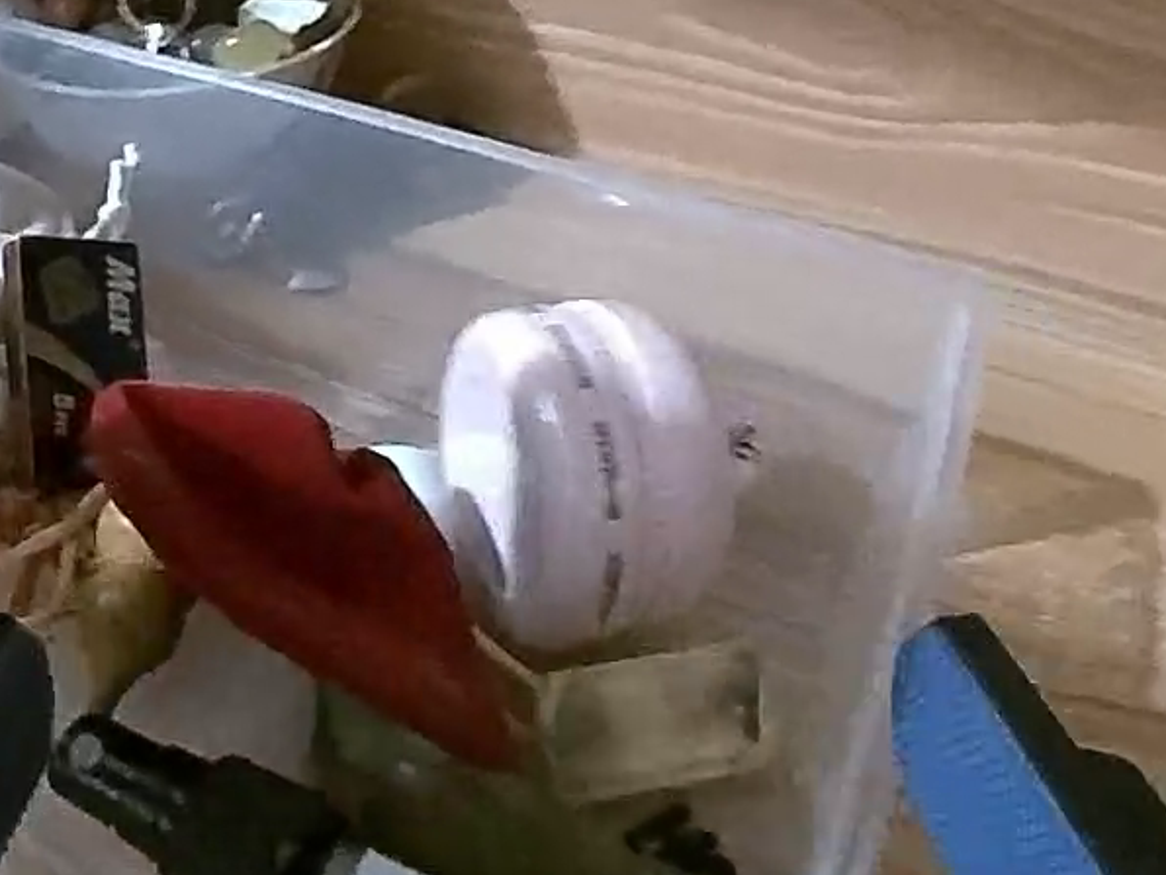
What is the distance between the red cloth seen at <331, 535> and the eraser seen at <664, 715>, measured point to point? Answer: That's roughly 64 mm.
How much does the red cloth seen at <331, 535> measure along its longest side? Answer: I'd say 82 mm.
